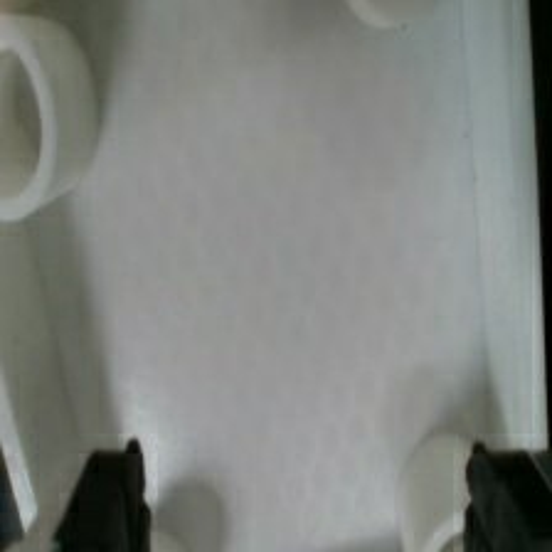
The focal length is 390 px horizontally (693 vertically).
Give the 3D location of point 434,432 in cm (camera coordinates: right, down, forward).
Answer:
(5.7, 3.3, 14.4)

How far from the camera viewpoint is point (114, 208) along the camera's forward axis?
0.451 ft

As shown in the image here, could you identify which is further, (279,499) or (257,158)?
(279,499)

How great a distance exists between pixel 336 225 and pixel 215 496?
7.6 cm

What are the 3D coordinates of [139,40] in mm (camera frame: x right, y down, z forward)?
(-46, -42, 128)

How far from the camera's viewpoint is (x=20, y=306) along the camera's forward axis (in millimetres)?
133

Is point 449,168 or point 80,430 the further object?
point 80,430

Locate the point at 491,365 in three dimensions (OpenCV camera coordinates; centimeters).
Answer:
(7.4, 1.9, 13.7)

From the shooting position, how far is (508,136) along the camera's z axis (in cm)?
10.8

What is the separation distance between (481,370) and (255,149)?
0.092m

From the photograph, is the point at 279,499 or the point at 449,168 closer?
the point at 449,168

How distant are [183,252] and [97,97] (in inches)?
1.59

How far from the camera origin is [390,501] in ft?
0.490

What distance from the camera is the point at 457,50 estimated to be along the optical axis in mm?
123

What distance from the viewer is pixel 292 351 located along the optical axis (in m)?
0.142

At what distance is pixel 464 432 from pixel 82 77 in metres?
0.148

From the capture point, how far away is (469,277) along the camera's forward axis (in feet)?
0.441

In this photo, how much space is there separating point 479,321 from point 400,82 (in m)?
0.055

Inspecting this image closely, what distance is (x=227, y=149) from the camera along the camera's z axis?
132mm

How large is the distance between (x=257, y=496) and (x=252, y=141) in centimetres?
7.7

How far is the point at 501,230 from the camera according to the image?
0.118m
